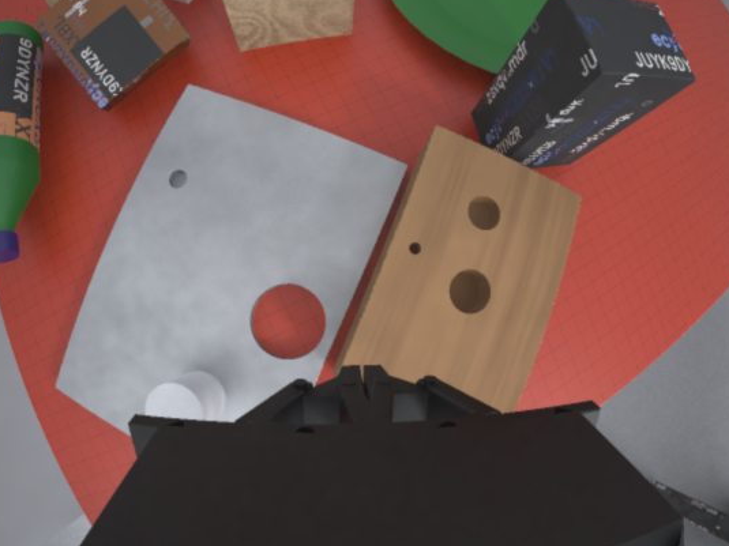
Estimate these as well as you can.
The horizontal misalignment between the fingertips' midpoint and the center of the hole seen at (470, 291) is 6.7 cm.
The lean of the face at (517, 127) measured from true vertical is 0°.
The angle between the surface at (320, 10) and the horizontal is 90°.
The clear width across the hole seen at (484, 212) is 1.8 cm.
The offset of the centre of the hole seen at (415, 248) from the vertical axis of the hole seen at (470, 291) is 3.5 cm.
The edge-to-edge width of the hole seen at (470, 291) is 2.2 cm.
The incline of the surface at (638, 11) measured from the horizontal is 0°.
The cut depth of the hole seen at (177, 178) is 0.7 cm.
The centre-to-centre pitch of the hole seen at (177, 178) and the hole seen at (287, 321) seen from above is 10.8 cm.
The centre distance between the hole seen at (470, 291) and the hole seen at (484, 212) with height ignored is 4.1 cm.
